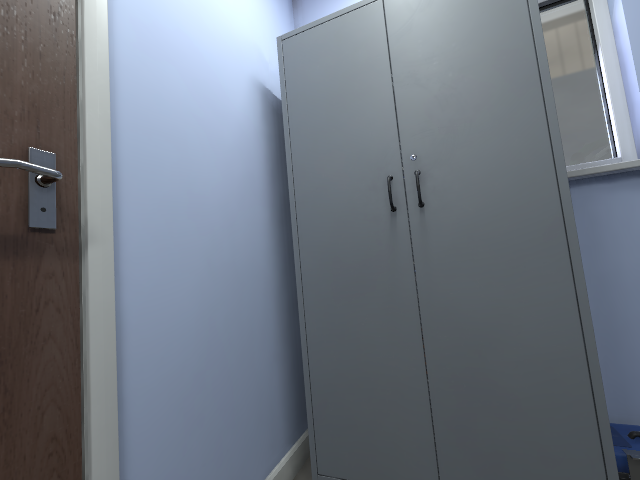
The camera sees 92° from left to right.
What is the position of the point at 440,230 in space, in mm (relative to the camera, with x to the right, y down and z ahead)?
(394, -31, 1002)

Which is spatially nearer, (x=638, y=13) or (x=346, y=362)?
(x=346, y=362)

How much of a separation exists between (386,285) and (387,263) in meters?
0.076

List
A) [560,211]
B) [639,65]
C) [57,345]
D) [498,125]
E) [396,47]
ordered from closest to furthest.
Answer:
1. [57,345]
2. [560,211]
3. [498,125]
4. [396,47]
5. [639,65]

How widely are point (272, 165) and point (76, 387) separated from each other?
1.036 metres

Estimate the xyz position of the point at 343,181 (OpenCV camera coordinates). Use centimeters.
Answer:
(8.8, -21.8, 114.3)

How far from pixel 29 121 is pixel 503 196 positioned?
1.163m

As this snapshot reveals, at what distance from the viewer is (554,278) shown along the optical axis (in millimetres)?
876

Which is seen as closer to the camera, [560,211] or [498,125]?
[560,211]

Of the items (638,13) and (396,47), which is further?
(638,13)

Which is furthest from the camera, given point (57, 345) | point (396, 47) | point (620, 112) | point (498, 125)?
point (620, 112)

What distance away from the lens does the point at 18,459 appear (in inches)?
19.72

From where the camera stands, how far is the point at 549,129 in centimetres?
90.1

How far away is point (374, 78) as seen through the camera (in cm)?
111.7

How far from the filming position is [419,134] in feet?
3.425

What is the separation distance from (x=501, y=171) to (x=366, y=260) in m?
0.507

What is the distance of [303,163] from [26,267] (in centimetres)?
88.3

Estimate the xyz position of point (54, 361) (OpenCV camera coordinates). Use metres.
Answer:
(-0.486, 0.222, 0.560)

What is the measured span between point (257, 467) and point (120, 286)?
31.17 inches

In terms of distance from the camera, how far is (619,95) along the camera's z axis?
50.16 inches

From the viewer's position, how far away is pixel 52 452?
1.779 feet

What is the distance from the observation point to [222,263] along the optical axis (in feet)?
3.284

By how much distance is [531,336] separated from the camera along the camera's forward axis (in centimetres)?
89.0
